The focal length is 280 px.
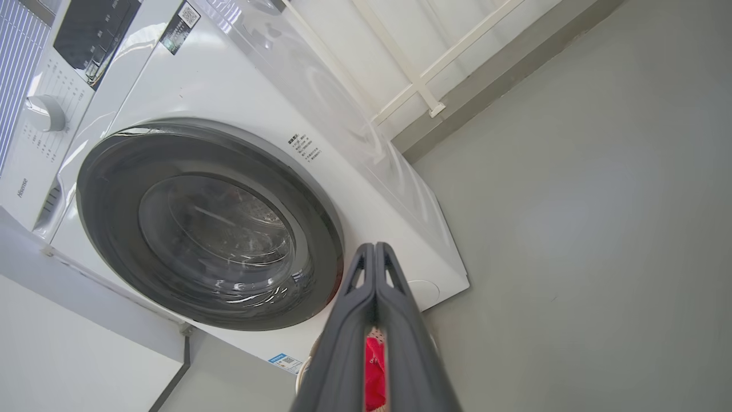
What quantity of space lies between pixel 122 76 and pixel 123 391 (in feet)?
5.308

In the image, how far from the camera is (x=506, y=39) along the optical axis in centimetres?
111.9

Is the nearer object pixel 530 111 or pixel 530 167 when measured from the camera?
pixel 530 167

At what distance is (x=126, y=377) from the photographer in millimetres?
1294

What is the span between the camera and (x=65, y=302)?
4.055 feet

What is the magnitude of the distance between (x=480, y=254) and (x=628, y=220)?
267 mm

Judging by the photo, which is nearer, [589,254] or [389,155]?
[589,254]

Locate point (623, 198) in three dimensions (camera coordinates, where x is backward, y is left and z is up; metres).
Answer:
(-0.473, -0.463, 0.007)

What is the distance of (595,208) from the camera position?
0.500 m

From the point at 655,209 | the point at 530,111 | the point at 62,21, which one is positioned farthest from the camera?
the point at 530,111

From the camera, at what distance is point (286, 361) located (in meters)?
0.745

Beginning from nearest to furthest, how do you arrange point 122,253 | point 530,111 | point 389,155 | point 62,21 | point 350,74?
1. point 62,21
2. point 122,253
3. point 389,155
4. point 530,111
5. point 350,74

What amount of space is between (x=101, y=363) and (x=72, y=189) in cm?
130.8

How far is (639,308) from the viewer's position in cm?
36.2

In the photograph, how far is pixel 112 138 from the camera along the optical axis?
381mm

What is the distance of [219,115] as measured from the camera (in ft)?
1.306

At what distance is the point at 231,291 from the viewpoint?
599mm

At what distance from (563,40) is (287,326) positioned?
4.080 ft

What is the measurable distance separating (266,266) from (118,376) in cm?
134.8

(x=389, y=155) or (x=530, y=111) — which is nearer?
(x=389, y=155)

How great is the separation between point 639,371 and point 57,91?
88.2 cm

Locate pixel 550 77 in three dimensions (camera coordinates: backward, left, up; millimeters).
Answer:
(-879, -612, 402)

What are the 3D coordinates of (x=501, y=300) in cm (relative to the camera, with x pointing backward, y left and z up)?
(-51.8, -26.5, -18.3)
